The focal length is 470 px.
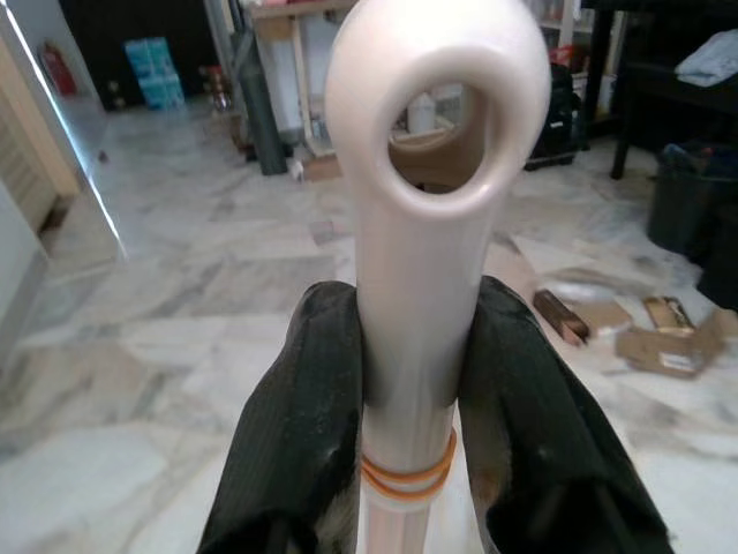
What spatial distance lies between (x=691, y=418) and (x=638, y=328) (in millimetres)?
266

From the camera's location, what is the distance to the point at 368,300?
77 mm

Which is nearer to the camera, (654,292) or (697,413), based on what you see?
(697,413)

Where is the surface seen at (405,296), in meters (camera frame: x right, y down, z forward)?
(0.005, 0.003, 0.072)

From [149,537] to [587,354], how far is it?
100.1cm

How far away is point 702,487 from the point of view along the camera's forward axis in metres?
0.843

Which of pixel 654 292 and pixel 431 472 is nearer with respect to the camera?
pixel 431 472

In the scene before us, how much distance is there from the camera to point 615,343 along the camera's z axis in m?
1.142

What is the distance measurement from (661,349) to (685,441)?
254 mm

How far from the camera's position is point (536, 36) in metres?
0.068

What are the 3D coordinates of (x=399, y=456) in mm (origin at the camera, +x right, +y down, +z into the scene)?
(5, 37, 97)

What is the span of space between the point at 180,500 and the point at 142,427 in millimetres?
228

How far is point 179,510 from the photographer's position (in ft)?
2.904

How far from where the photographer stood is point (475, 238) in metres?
0.072

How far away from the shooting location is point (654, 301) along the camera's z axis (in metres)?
1.245

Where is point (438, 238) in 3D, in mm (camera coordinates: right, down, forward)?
(9, -5, 67)

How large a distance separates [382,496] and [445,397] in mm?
33

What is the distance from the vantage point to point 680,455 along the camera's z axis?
0.894 metres

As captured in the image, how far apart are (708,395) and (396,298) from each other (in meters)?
1.195

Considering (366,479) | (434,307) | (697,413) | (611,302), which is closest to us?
(434,307)

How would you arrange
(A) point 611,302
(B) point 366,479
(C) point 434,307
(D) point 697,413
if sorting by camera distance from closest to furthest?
1. (C) point 434,307
2. (B) point 366,479
3. (D) point 697,413
4. (A) point 611,302

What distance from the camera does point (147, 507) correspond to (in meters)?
0.896
